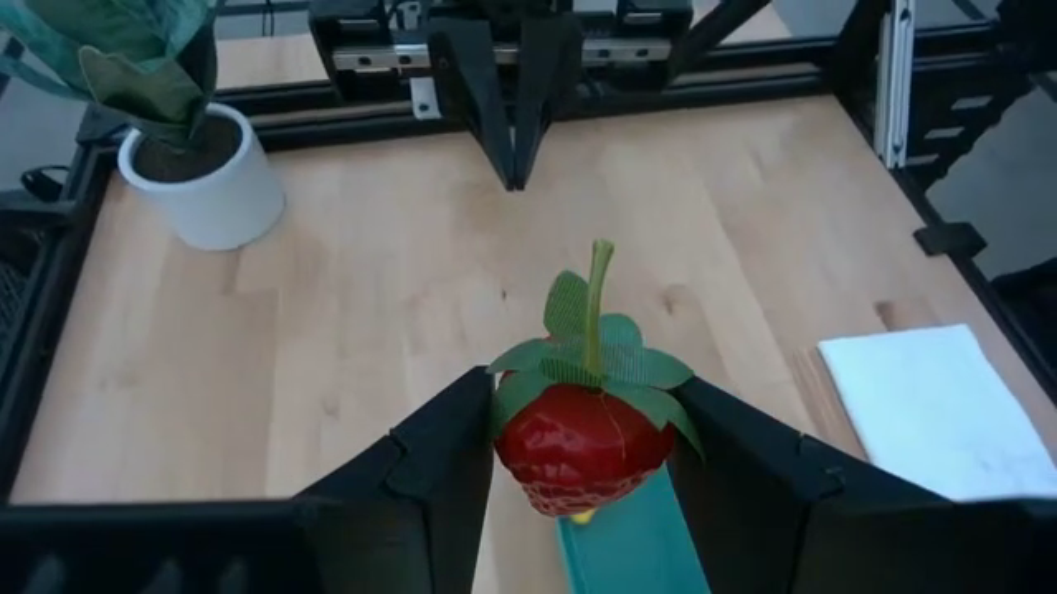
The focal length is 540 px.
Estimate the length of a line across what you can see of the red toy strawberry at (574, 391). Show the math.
Real size ≈ 3.2 cm
Opposite edges: (496, 440), (645, 347)
Size in the image = √((645 - 496)² + (440 - 347)²) = 176 px
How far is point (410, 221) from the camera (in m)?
0.458
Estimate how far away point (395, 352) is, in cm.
39.6
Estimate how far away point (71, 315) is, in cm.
40.2
